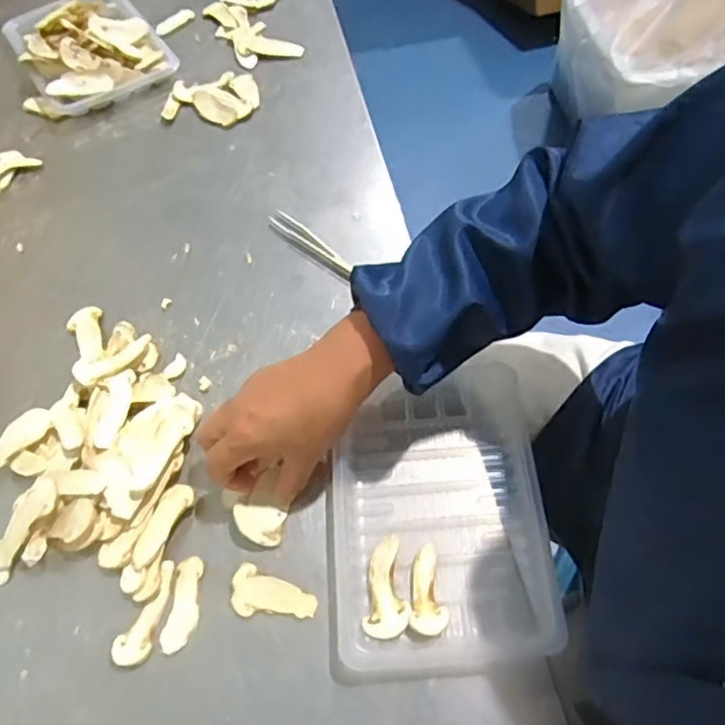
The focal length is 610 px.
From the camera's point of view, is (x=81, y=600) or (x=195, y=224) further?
(x=195, y=224)

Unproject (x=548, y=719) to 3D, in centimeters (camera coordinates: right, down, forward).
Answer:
(11.8, 22.6, 38.4)

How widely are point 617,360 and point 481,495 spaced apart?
200 millimetres

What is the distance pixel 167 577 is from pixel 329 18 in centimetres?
66.6

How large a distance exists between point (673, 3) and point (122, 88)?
45.09 inches

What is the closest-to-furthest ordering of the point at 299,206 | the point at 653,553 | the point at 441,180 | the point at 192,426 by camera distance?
the point at 653,553
the point at 192,426
the point at 299,206
the point at 441,180

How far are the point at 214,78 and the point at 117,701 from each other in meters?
0.62

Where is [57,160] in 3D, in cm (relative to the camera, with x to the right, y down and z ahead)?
(-32.3, -21.5, 66.0)

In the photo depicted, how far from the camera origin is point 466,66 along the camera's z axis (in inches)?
71.14

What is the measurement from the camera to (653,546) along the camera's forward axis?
285 mm

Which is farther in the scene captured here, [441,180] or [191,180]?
[441,180]

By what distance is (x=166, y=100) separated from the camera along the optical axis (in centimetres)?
68.8

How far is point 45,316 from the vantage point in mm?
564

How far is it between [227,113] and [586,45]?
998 mm

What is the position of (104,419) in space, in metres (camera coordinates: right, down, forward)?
(-0.203, 0.045, 0.490)

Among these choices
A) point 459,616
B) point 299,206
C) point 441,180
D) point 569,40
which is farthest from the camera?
point 441,180

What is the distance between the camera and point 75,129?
0.68 m

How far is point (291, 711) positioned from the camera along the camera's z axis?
1.311 ft

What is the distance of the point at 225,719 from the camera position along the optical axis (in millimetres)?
400

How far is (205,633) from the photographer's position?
426mm

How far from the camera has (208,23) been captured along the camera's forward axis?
74.6 cm

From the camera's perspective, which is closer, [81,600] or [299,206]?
[81,600]

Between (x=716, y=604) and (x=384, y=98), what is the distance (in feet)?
6.03
